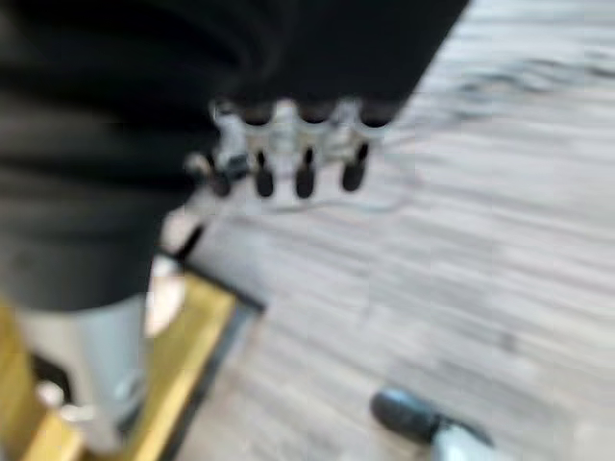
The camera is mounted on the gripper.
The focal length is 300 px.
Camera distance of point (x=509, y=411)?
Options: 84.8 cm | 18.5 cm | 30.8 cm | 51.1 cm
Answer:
51.1 cm
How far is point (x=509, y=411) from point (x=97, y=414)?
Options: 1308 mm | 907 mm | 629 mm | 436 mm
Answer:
629 mm
